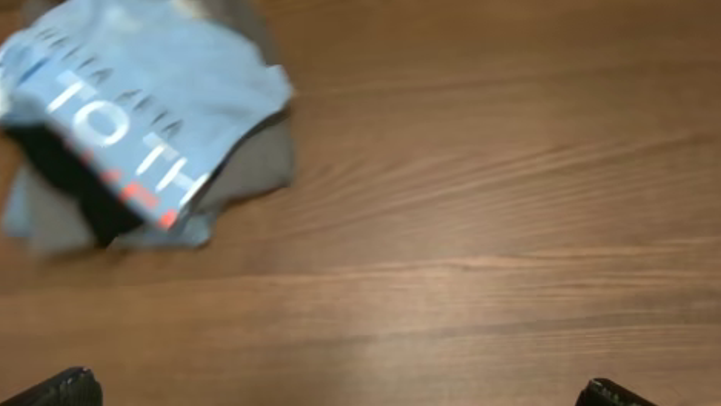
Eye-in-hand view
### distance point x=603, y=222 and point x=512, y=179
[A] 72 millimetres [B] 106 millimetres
B

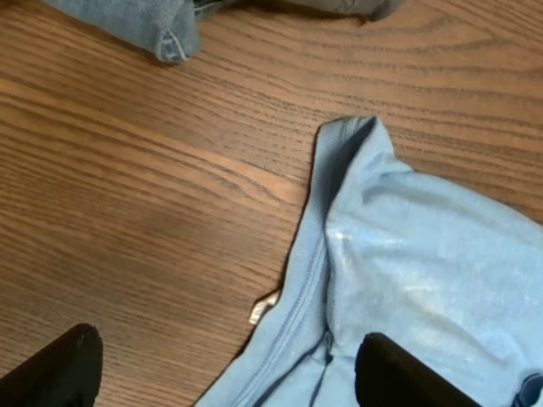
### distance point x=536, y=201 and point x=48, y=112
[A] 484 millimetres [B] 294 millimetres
B

